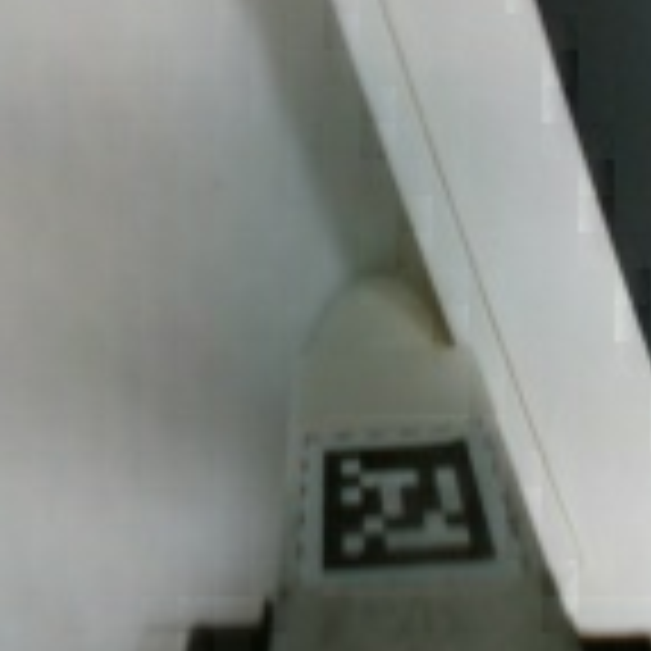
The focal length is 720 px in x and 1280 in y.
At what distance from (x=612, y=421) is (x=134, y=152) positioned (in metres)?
0.095

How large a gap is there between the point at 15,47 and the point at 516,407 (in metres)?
0.102

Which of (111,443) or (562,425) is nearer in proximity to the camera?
(562,425)

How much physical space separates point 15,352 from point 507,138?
10.2 cm

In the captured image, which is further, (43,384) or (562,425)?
(43,384)

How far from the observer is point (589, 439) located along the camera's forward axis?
12.5 cm

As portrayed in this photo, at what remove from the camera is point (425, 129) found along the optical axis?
118 millimetres

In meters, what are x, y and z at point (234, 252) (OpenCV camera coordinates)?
(-0.019, -0.008, 0.148)

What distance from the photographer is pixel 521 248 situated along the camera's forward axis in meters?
0.120

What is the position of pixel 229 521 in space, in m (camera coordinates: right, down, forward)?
(-0.020, 0.024, 0.157)

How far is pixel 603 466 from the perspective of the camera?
126mm

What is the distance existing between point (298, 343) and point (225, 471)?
2.2cm

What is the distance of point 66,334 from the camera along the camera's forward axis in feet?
0.496

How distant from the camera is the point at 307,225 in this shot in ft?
0.481

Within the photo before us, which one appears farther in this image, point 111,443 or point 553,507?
point 111,443

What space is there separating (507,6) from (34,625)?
12.3 cm

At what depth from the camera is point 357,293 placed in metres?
0.146

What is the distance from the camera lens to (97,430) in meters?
0.154

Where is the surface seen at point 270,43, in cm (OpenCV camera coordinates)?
(-1.1, -3.1, 14.1)

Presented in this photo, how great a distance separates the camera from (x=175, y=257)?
0.148 metres
